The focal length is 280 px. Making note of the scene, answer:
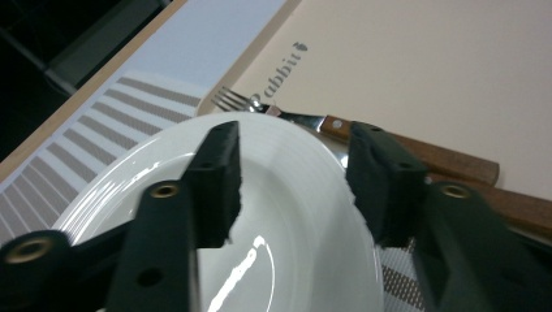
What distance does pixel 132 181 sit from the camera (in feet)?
0.665

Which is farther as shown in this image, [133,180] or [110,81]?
[110,81]

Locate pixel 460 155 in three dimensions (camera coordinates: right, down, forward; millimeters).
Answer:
(97, 0, 148)

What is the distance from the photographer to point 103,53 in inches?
61.10

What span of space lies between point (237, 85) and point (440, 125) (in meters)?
0.175

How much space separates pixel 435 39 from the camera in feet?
0.716

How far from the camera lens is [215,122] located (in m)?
0.201

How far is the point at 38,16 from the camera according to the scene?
1.318 metres

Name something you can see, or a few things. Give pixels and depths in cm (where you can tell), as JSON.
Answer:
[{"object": "fork", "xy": [274, 109]}, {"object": "white plate", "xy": [306, 215], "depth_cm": 14.4}]

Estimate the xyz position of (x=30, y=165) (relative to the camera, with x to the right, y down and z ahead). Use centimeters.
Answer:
(-27.9, 1.1, 31.9)

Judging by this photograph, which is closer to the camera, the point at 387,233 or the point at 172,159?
the point at 387,233

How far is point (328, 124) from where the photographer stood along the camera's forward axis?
18.5 centimetres

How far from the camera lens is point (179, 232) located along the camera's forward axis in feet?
0.203

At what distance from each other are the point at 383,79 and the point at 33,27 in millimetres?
1719

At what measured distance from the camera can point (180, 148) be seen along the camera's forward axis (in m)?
0.205

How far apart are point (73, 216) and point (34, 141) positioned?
0.248 meters

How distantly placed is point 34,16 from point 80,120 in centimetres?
144.5

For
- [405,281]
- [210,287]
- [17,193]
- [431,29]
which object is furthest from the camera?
[17,193]
